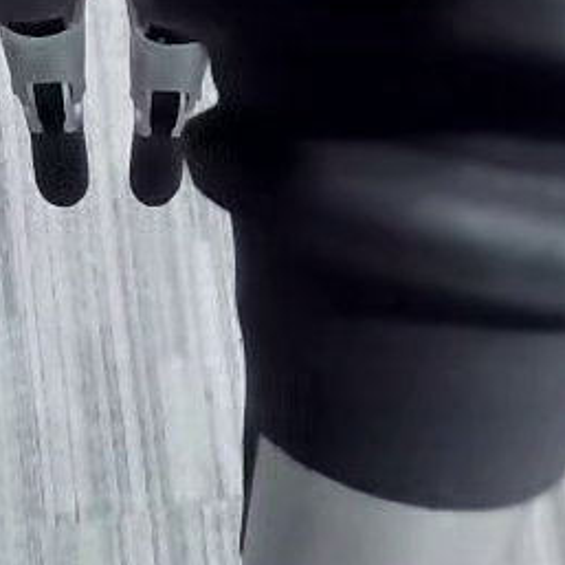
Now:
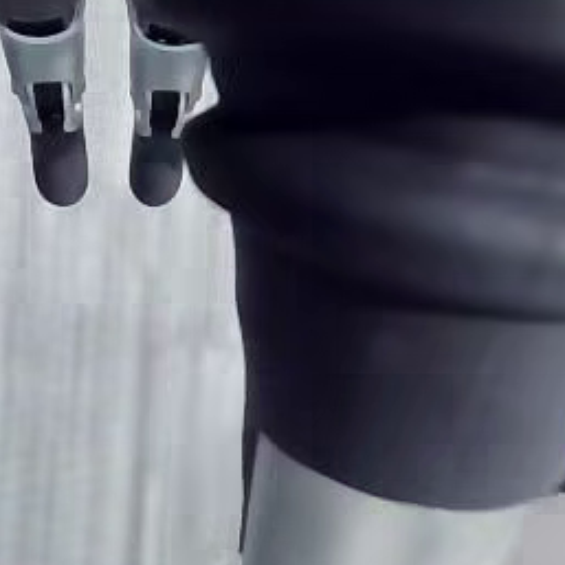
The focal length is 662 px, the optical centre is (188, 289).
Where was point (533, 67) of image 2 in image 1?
on the gripper
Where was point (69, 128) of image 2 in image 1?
on the gripper
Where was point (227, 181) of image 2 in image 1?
on the gripper
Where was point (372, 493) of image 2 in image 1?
on the gripper
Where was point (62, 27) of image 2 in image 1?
on the gripper
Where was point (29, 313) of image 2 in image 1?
hidden
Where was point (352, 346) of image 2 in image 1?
on the gripper
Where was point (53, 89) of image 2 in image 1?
on the gripper
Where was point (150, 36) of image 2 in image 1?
on the gripper
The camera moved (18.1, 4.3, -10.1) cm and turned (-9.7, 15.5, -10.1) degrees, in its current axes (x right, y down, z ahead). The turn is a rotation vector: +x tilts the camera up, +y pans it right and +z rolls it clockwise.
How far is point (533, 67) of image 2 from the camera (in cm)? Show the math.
In image 1: it moves with the camera, so can't triangulate
Depth by eye ≈ 4.5 cm
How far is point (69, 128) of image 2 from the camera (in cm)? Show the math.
In image 1: it moves with the camera, so can't triangulate
Depth by eye ≈ 16.1 cm
